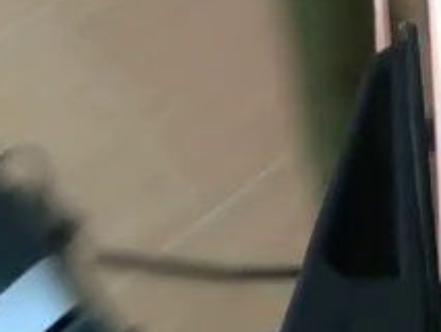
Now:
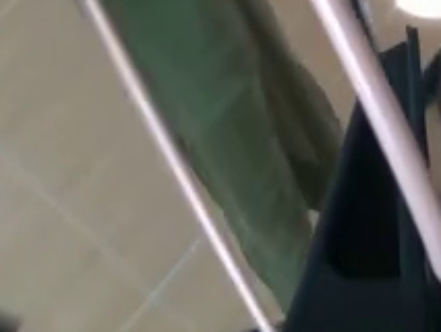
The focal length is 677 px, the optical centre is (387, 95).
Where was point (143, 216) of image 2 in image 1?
[212, 150]
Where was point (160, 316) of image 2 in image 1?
[209, 238]
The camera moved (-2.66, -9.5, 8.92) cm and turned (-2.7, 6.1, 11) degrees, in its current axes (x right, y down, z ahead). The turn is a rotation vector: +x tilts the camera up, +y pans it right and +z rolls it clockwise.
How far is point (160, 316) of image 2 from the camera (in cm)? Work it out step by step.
In image 1: (209, 238)
Lens distortion: small
Without the rotation = (209, 238) rotated by (2.7, -6.1, -11) degrees = (161, 248)
Shift in y = 248 - 316 = -68 px
Pixels from centre = 248 - 95 = 153 px
Depth = (focal length * move down - pixels from centre * move ahead) / shift = (677 * (-9.5) - 153 * 8.92) / (-68) = (-6431.5 - 1364.76) / (-68) = -7796.26 / (-68) = 114.7 cm
